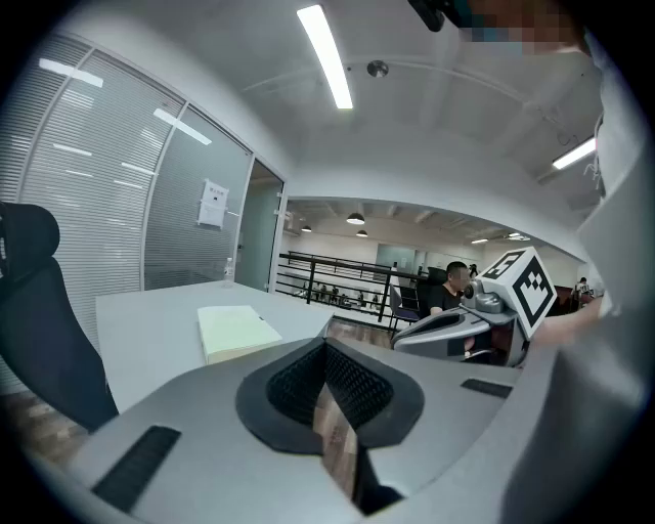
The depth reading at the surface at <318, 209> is 5.26 meters.
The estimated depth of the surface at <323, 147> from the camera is 2.52 meters.
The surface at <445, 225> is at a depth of 4.50 meters.
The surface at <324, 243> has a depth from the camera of 5.53 meters.
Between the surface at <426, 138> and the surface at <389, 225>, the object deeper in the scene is the surface at <389, 225>.
